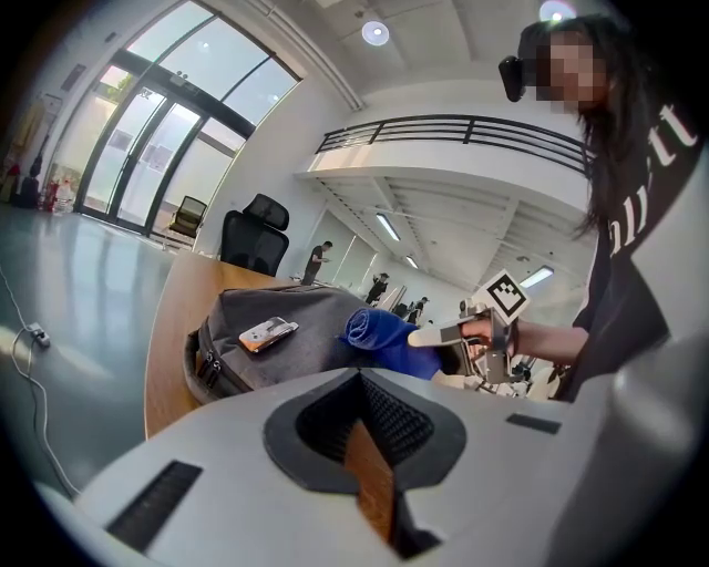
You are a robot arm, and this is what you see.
point (270, 362) range from camera - 0.18 metres
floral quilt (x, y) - No floral quilt in view
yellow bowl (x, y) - No yellow bowl visible
est. distance point (290, 176) to the bag seen at (277, 332) - 4.03 metres
